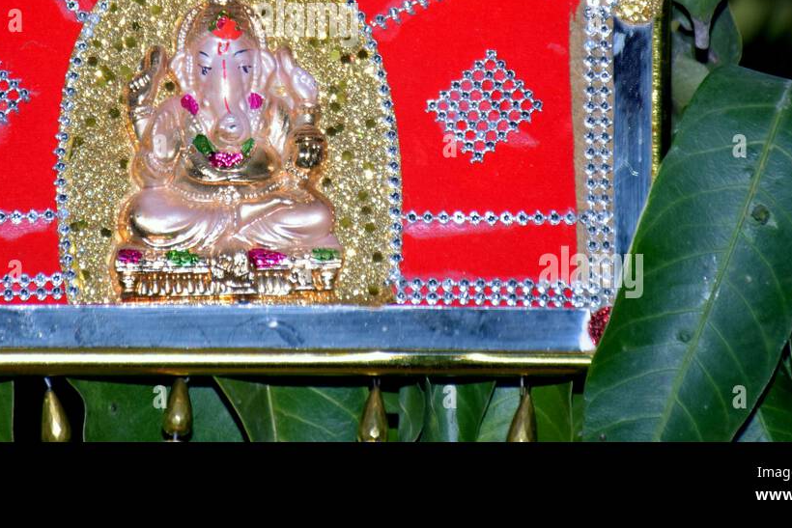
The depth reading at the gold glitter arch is 52.3 cm.
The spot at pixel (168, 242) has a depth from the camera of 51.5 cm.
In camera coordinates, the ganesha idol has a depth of 52.1 cm.
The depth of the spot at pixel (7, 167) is 51.7 cm.
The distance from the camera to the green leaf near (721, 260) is 51.5 cm.
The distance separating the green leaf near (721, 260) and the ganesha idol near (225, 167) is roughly 12.3 cm.
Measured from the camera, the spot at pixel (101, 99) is 52.0 cm away.
